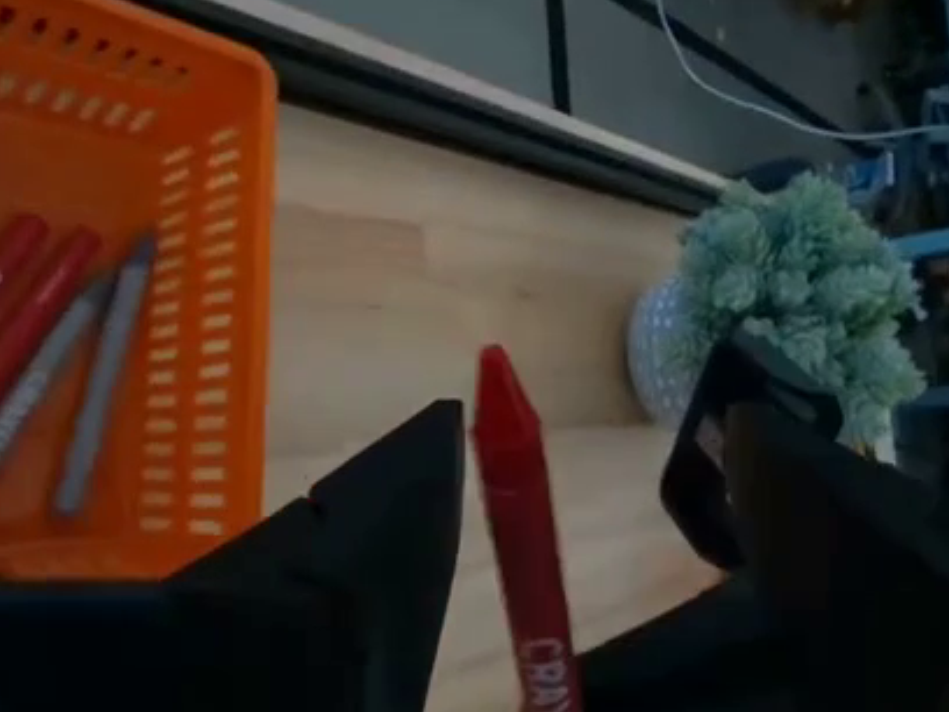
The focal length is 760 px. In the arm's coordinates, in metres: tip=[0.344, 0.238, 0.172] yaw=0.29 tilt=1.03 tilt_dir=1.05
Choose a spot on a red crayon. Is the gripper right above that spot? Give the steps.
Red crayon: at (508, 426)
Where the gripper would land: (113, 486)
Gap right in the picture ≈ -0.035 m (as if seen from straight overhead; perspective puts the point's pixel right of the landing spot)
Gap up in the picture ≈ -0.002 m
Picture right, in the arm's axes = (cos(yaw), sin(yaw)) = (cos(0.29), sin(0.29)) = (0.958, 0.286)
Picture up, in the arm's axes = (-sin(yaw), cos(yaw)) = (-0.286, 0.958)
Move = gap right × picture right + gap up × picture up = -0.035 × (0.958, 0.286) + (-0.002) × (-0.286, 0.958) = (-0.033, -0.012) m
Target = tip + move = (0.344, 0.238) + (-0.033, -0.012) = (0.311, 0.226) m
Length of the move = √((-0.033)² + (-0.012)²) = 0.035 m
Lined up (within 0.02 m)? 0.035 ≥ 0.02, so no
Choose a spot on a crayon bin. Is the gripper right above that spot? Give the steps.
Crayon bin: at (108, 108)
Where the gripper would land: (113, 486)
Gap right in the picture ≈ -0.023 m
Gap up in the picture ≈ 0.109 m
Picture right, in the arm's axes = (cos(yaw), sin(yaw)) = (cos(0.29), sin(0.29)) = (0.958, 0.286)
Picture up, in the arm's axes = (-sin(yaw), cos(yaw)) = (-0.286, 0.958)
Move = gap right × picture right + gap up × picture up = -0.023 × (0.958, 0.286) + 0.109 × (-0.286, 0.958) = (-0.053, 0.098) m
Target = tip + move = (0.344, 0.238) + (-0.053, 0.098) = (0.291, 0.336) m
Length of the move = √((-0.053)² + 0.098²) = 0.111 m
Lined up (within 0.02 m)? 0.111 ≥ 0.02, so no
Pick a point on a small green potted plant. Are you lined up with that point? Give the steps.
Small green potted plant: at (791, 271)
Where the gripper would land: (113, 486)
Gap right in the picture ≈ 0.239 m
Gap up in the picture ≈ 0.103 m
Picture right, in the arm's axes = (cos(yaw), sin(yaw)) = (cos(0.29), sin(0.29)) = (0.958, 0.286)
Picture up, in the arm's axes = (-sin(yaw), cos(yaw)) = (-0.286, 0.958)
Move = gap right × picture right + gap up × picture up = 0.239 × (0.958, 0.286) + 0.103 × (-0.286, 0.958) = (0.200, 0.167) m
Target = tip + move = (0.344, 0.238) + (0.200, 0.167) = (0.544, 0.405) m
Length of the move = √(0.200² + 0.167²) = 0.261 m
Lined up (within 0.02 m)? 0.261 ≥ 0.02, so no
